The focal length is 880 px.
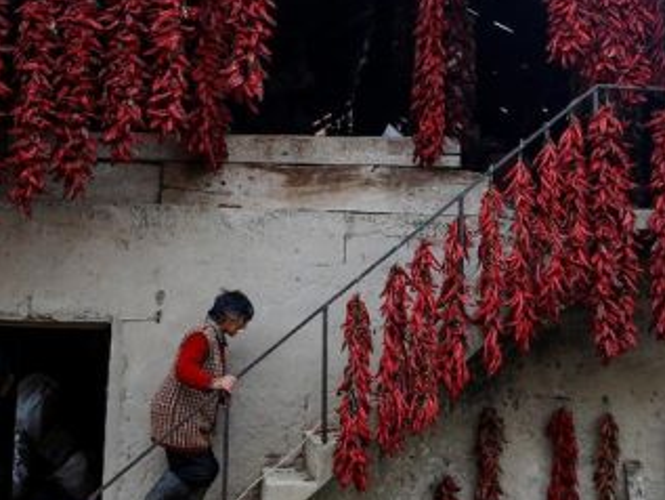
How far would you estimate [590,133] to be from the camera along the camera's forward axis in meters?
6.50

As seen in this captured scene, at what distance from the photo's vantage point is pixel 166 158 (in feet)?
23.3

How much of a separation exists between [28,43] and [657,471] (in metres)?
5.85

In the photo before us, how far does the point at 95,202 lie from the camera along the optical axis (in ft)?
23.0

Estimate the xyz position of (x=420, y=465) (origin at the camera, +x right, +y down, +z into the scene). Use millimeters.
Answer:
(705, 1718, 6878)

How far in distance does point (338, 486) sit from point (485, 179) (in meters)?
2.65

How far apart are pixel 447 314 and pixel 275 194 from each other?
1.83m

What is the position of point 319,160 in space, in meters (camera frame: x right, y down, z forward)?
(-0.10, -0.70, 7.09)

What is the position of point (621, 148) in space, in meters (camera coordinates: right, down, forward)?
(2.18, -0.76, 6.59)

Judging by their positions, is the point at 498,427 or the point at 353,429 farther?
the point at 498,427

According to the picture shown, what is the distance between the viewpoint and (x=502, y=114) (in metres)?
13.2

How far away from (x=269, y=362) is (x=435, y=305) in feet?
4.91

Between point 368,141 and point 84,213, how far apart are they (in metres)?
2.30

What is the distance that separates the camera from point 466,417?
22.8ft

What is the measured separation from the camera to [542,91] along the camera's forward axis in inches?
458

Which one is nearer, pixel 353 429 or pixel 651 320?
pixel 353 429

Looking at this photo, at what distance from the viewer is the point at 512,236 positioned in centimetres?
624

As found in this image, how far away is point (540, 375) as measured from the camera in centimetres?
704

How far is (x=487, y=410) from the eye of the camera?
694cm

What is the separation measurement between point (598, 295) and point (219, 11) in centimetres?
351
